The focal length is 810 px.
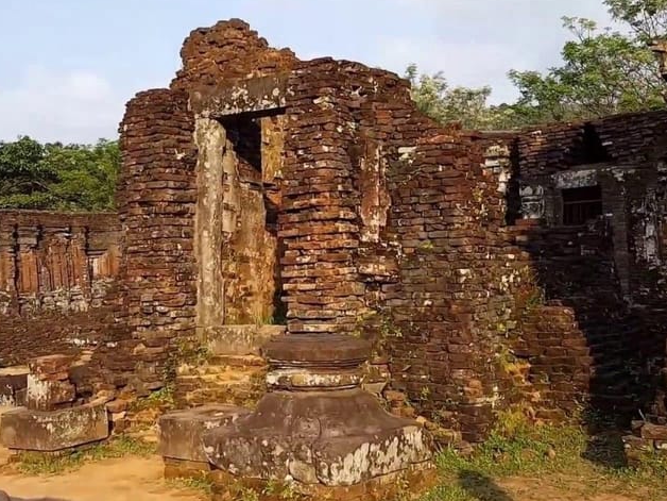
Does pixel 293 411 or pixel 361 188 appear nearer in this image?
pixel 293 411

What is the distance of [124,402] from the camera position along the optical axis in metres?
9.29

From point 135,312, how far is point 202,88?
9.29ft

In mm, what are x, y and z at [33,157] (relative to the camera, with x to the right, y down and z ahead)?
(-12087, -3731, 32062)

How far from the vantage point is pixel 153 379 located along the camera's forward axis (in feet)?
31.0

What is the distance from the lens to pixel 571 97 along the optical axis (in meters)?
26.9

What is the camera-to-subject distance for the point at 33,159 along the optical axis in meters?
32.1

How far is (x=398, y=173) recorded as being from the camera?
898 cm

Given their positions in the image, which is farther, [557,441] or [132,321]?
[132,321]

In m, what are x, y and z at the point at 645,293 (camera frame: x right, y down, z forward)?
(4.70, 0.64, 12.56)

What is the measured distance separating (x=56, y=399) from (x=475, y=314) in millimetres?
4576

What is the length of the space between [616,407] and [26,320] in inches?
665

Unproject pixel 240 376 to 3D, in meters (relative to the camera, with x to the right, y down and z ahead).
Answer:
(-1.07, 1.44, 9.25)

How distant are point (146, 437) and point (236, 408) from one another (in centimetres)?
142

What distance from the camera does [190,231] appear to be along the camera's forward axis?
9.84 m

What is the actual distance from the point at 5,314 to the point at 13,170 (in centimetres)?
1250

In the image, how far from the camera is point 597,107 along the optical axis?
86.0ft

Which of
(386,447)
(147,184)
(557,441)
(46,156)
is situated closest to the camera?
(386,447)

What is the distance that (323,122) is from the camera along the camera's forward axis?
8.58m

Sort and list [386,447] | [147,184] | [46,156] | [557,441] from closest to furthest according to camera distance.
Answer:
[386,447]
[557,441]
[147,184]
[46,156]

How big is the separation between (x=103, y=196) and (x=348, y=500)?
27.6 m

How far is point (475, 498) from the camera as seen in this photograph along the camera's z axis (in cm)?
670

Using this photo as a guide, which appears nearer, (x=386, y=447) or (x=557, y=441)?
(x=386, y=447)
